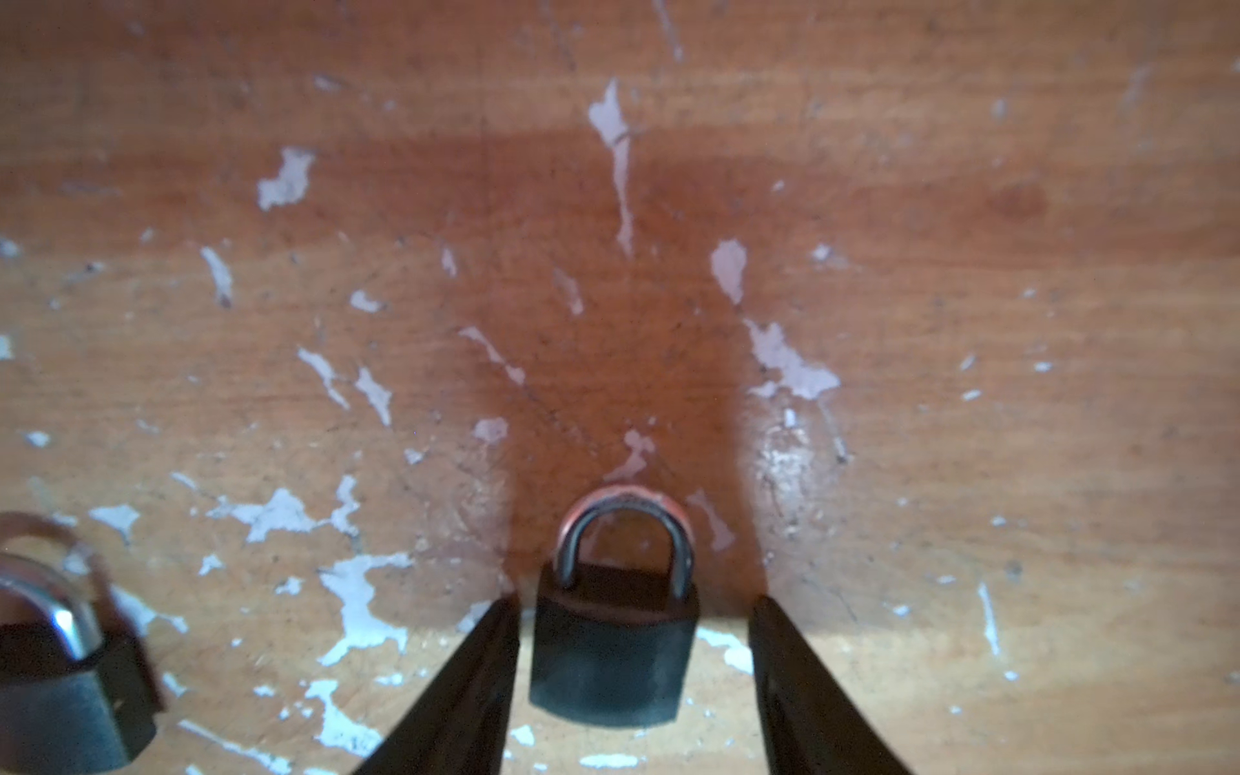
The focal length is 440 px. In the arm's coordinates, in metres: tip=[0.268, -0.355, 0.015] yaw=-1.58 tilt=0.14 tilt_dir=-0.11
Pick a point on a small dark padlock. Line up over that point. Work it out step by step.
Small dark padlock: at (615, 657)
Where the gripper would land: (626, 624)
Offset right in the picture ≈ -0.003 m
Offset up in the picture ≈ 0.006 m, after correcting for the viewing angle (in raw pixels, the point is below the landing spot)
Picture right, in the arm's axes = (cos(yaw), sin(yaw)) = (cos(-1.58), sin(-1.58)) = (-0.009, -1.000)
Picture up, in the arm's axes = (-sin(yaw), cos(yaw)) = (1.000, -0.009)
Move = offset right × picture right + offset up × picture up = -0.003 × (-0.009, -1.000) + 0.006 × (1.000, -0.009) = (0.006, 0.003) m
Target = tip + move = (0.268, -0.355) + (0.006, 0.003) = (0.274, -0.352) m
Length of the move = √(0.006² + 0.003²) = 0.007 m
Already lined up (within 0.02 m)? 0.007 < 0.02, so yes
